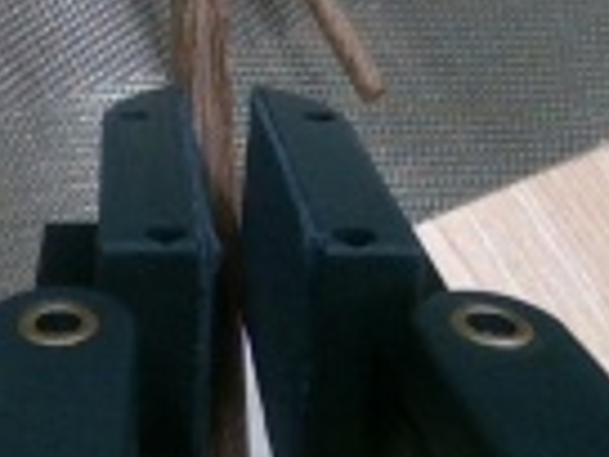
Input: Compared with the spot at pixel <20, 24>, is the spot at pixel <584, 82> closer to the camera?
A. No
B. Yes
Output: A. No
Input: Camera distance of the spot at pixel <47, 78>?
A. 4 in
B. 7 in
C. 2 in
D. 1 in
Output: B. 7 in
Input: Estimate depth: the spot at pixel <257, 288>.
A. 4 in
B. 2 in
Output: A. 4 in
Input: What's the depth to the spot at pixel <194, 400>?
A. 3 in
B. 2 in
C. 5 in
Output: A. 3 in
Input: Does the gap between the lens and the spot at pixel <467, 409> exceed 2 in?
A. No
B. Yes
Output: B. Yes
Input: Is the spot at pixel <11, 369> in excess of 1 in from the lens?
A. No
B. Yes
Output: B. Yes
